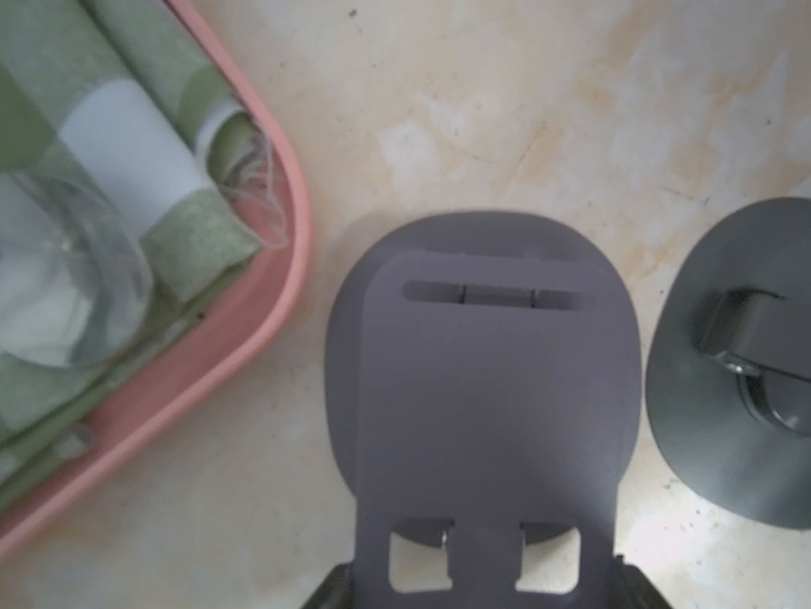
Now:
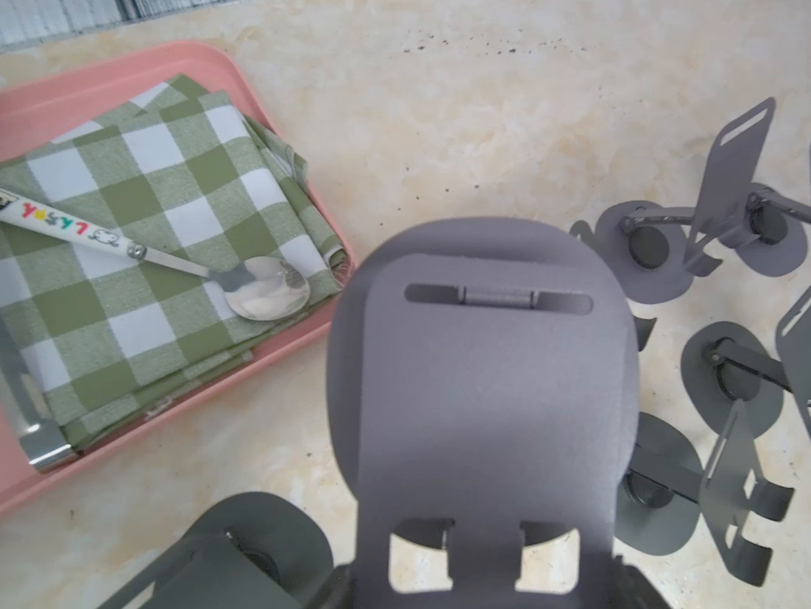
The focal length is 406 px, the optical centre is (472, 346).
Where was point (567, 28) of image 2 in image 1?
out of view
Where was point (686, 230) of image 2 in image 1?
out of view
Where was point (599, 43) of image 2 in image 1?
out of view
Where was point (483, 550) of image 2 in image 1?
moved
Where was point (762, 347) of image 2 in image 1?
out of view
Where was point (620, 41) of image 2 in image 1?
out of view
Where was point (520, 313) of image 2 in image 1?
moved
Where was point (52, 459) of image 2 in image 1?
out of view
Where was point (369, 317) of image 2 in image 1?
moved
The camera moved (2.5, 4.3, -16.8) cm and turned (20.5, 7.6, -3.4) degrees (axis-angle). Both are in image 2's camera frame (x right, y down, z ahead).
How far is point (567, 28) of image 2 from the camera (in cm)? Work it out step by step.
In image 1: out of view, so can't triangulate
Depth by eye ~ 37.3 cm
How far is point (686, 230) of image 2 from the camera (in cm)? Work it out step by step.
In image 1: out of view, so can't triangulate
Depth by eye ~ 33.3 cm
